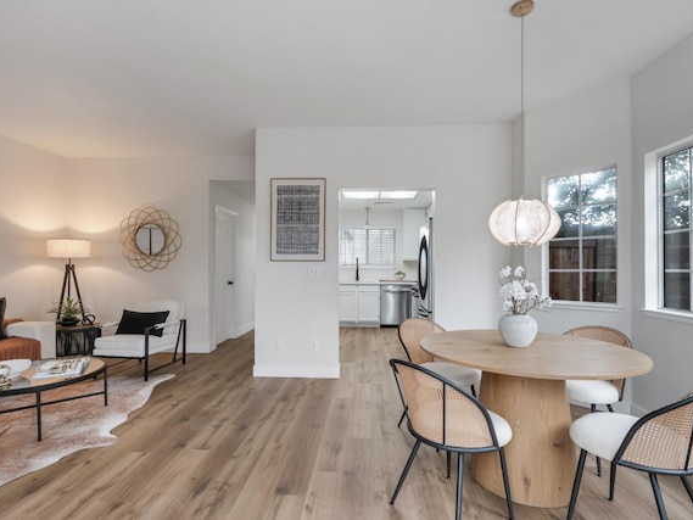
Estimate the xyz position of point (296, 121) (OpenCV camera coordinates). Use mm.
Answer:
(-508, -1410, 3730)

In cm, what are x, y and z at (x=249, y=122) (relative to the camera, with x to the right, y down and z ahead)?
(-100, -141, 376)

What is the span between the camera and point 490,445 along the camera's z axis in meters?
1.60

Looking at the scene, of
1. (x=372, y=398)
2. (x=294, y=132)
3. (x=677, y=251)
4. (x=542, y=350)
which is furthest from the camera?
(x=294, y=132)

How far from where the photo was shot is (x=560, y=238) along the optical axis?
334 centimetres

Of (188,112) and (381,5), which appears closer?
(381,5)

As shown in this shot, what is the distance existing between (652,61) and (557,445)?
107 inches

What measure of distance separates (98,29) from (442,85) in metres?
2.41

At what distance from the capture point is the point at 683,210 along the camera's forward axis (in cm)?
252

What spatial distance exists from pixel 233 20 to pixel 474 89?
1934 mm

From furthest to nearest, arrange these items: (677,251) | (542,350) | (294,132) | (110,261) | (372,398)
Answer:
1. (110,261)
2. (294,132)
3. (372,398)
4. (677,251)
5. (542,350)

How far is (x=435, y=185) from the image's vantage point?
151 inches

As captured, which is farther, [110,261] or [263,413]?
[110,261]

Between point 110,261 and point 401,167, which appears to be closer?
point 401,167

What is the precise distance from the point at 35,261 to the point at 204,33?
3922 mm

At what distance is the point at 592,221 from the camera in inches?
124

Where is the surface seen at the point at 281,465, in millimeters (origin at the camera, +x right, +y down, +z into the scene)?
(-387, 1231, 2194)

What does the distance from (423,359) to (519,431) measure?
83cm

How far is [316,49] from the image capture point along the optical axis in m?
2.47

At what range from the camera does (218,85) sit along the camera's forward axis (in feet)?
9.79

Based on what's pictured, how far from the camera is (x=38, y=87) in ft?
9.72

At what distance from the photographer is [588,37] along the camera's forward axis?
7.69 feet

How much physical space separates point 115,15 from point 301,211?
217cm
